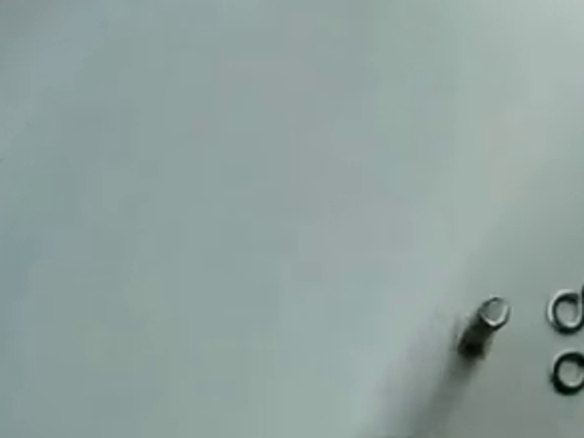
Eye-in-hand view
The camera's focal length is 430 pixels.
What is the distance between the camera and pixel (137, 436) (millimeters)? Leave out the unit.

188

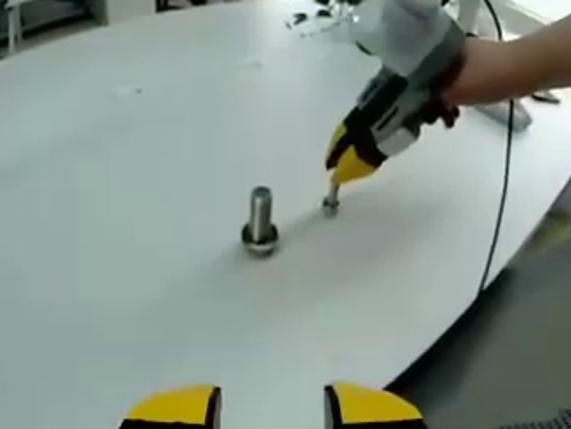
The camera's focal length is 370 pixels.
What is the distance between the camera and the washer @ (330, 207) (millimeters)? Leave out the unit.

394

